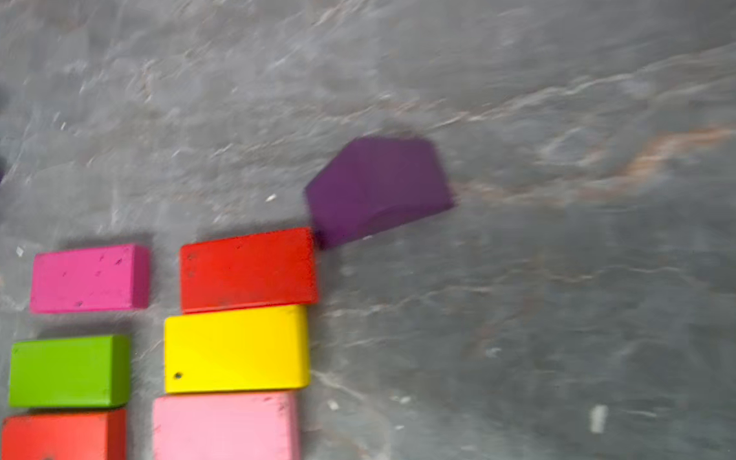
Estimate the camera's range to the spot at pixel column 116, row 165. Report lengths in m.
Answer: 0.209 meters.
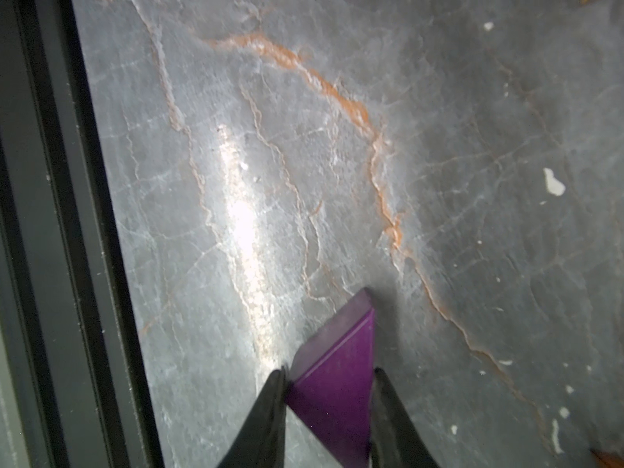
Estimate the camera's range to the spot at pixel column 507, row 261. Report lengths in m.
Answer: 0.103 meters.
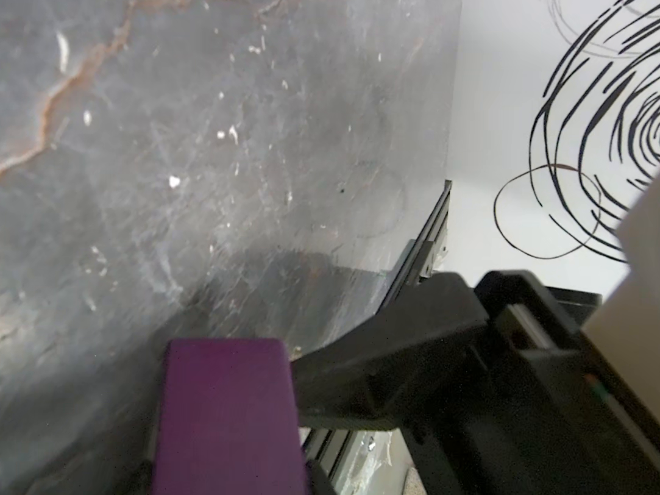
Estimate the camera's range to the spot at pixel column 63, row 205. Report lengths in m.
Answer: 0.061 meters.
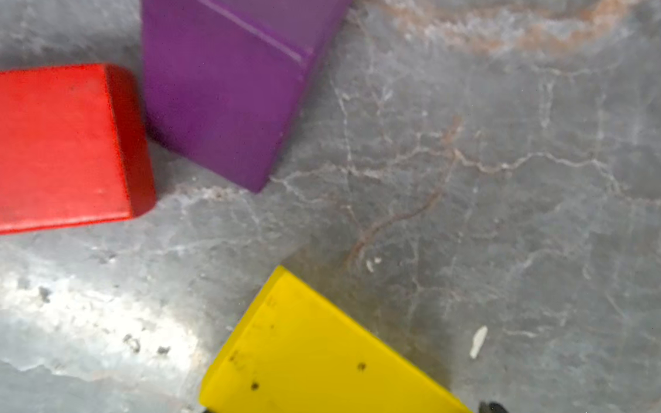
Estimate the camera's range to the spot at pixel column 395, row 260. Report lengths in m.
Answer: 0.101 meters.
